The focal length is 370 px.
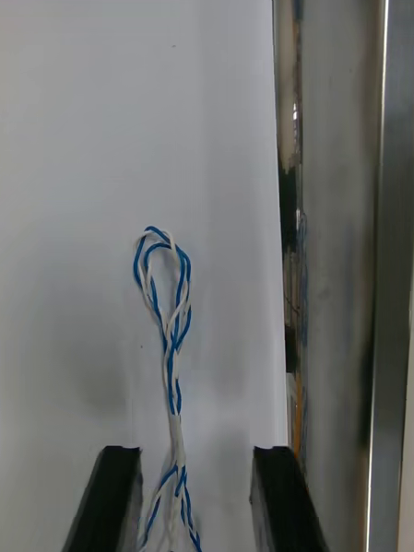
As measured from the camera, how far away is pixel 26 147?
100 millimetres

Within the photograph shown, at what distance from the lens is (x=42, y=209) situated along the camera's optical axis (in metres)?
0.10

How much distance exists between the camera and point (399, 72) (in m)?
0.08

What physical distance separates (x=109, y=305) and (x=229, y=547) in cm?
10.5

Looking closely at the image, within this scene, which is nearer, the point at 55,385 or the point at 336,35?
the point at 336,35

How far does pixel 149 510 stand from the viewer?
0.13 m

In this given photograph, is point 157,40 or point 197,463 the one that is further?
point 197,463

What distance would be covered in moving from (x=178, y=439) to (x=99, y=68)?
0.12 metres

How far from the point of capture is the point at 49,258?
0.11 m

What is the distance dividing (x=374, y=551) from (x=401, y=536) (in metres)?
0.06

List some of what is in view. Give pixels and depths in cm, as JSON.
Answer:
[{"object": "tray", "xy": [335, 264], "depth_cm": 10.4}]

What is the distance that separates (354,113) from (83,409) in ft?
0.38

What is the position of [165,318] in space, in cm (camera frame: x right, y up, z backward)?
(-1.3, -1.4, -11.5)

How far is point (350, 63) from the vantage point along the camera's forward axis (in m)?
0.09

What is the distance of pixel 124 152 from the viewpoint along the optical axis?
10.4 cm

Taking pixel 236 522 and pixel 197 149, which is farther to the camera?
pixel 236 522

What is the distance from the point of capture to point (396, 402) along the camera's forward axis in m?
0.10

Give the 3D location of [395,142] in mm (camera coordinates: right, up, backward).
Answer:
(44, 31, -86)
